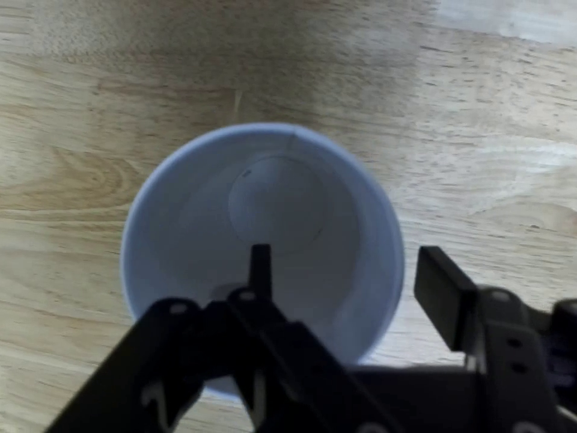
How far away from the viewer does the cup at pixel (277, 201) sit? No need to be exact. It's 25 centimetres away.
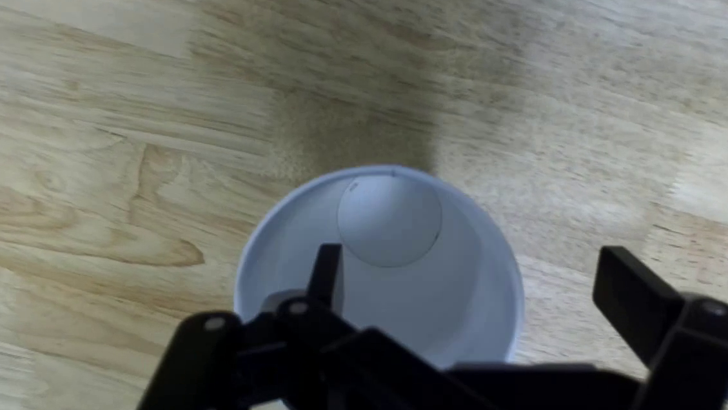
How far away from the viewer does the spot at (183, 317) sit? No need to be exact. It's 30 centimetres away.
